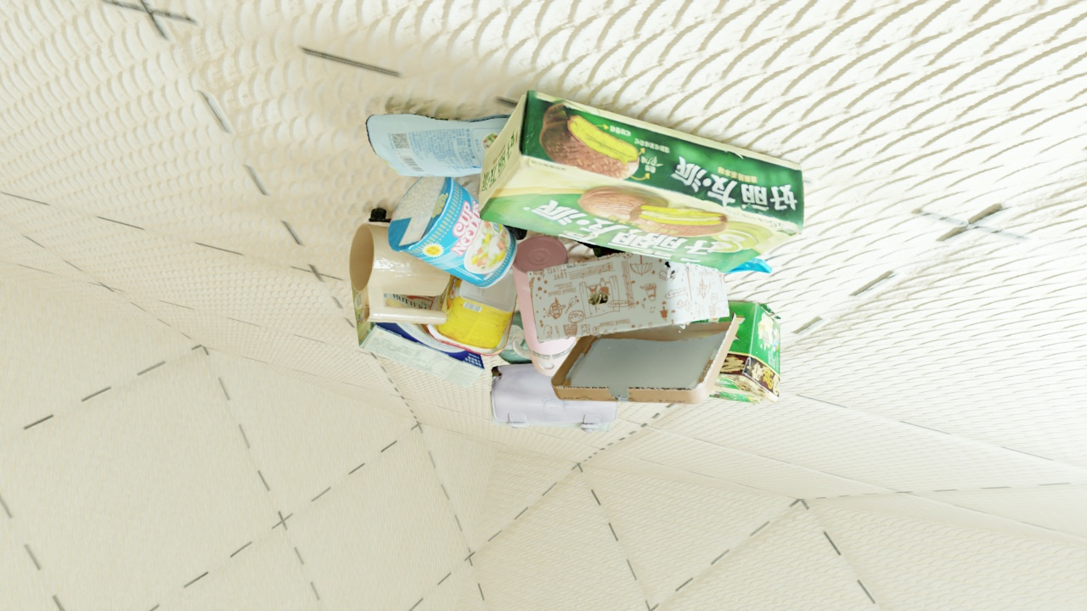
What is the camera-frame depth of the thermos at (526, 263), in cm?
95.7
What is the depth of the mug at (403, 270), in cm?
95.3
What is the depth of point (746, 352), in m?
0.921
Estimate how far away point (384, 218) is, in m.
0.893
